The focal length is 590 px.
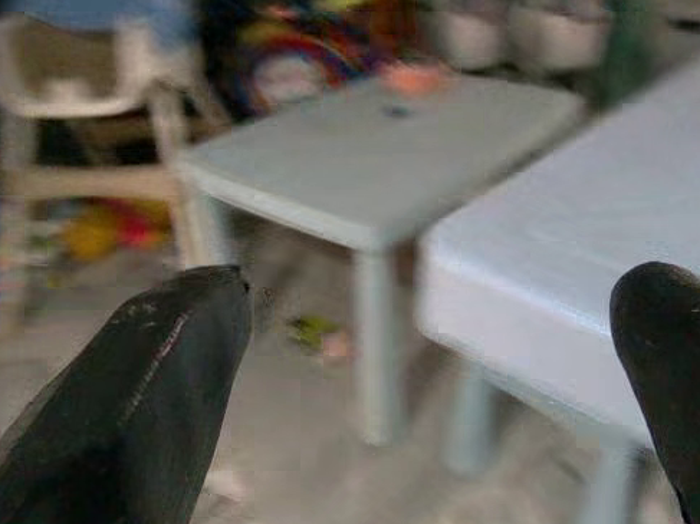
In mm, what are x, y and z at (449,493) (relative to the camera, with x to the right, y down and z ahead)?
(155, 360, 901)

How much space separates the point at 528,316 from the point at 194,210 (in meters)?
0.96

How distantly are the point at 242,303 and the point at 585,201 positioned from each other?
221 mm

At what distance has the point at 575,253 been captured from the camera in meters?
0.24

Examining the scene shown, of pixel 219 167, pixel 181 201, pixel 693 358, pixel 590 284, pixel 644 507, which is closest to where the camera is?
pixel 693 358

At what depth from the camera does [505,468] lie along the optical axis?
91.9 cm

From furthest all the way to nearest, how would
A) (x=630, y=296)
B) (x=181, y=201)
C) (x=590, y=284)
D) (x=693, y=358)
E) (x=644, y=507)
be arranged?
(x=181, y=201), (x=644, y=507), (x=590, y=284), (x=630, y=296), (x=693, y=358)

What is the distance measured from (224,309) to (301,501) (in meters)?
0.91

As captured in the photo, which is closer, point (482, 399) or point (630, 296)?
point (630, 296)

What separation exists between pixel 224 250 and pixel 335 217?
37.2cm

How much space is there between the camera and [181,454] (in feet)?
0.25

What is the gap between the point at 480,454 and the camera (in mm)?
894

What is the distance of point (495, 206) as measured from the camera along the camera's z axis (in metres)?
0.28

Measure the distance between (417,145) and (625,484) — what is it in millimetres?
614

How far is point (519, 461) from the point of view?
933 millimetres

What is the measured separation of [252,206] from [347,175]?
0.16 metres

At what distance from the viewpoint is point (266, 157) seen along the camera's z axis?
3.357ft

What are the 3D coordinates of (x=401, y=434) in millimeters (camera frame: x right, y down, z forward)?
(89, 294, 995)

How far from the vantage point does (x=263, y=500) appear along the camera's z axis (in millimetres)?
929

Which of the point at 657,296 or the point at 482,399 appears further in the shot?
the point at 482,399

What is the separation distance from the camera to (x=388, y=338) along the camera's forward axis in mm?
892

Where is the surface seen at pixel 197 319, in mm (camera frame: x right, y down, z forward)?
(-20, 8, 80)

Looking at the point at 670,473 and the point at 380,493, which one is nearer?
the point at 670,473
